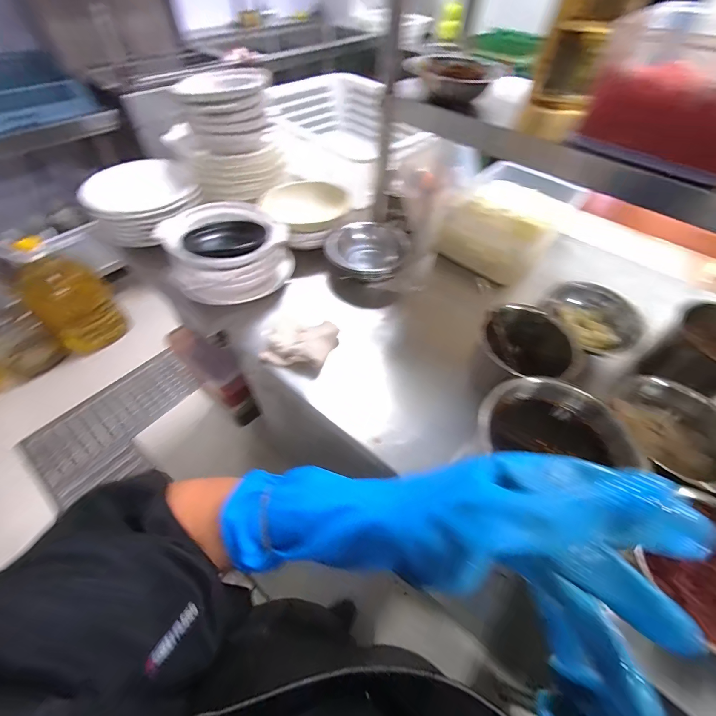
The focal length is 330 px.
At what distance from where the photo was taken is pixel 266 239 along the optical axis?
0.634 meters

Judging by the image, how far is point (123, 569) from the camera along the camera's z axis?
17.5cm

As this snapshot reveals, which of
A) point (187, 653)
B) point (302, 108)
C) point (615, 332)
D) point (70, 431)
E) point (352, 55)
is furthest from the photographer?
point (352, 55)

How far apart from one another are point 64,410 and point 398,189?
5.021 feet

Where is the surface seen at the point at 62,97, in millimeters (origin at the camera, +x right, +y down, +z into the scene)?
(-1088, -958, 1221)

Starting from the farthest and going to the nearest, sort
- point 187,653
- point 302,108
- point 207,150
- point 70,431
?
point 70,431 → point 302,108 → point 207,150 → point 187,653

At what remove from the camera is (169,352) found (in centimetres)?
156.2

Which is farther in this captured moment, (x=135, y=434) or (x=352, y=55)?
(x=352, y=55)

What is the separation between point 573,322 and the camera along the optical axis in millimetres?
621

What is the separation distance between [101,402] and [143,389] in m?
0.167

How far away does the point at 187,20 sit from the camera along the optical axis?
1588mm

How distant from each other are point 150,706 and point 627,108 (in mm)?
731

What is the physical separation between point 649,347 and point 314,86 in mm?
1192

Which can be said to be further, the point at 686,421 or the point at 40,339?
the point at 40,339

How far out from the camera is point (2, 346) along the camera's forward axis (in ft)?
4.344

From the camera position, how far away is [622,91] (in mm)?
441

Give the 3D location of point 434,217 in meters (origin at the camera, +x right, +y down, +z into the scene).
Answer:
(0.181, -0.332, 0.782)

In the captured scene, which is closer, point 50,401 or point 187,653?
point 187,653

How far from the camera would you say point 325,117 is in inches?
43.11

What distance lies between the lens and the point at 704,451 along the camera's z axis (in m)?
0.440

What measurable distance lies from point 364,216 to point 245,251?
14.06 inches

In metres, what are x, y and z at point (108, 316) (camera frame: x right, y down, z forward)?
(-1.128, -0.188, 1.502)

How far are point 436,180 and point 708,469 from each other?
0.788 metres
